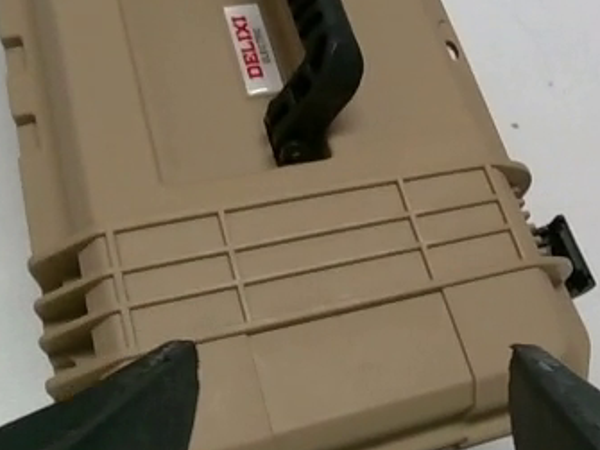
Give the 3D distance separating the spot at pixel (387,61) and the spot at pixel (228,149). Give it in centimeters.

9.4

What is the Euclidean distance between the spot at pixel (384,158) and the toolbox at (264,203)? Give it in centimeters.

6.3

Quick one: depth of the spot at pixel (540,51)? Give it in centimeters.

70.9

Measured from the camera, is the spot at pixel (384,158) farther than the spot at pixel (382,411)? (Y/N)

Y.

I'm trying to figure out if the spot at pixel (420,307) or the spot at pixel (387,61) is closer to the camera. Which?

spot at pixel (420,307)

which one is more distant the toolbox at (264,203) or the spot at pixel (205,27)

spot at pixel (205,27)

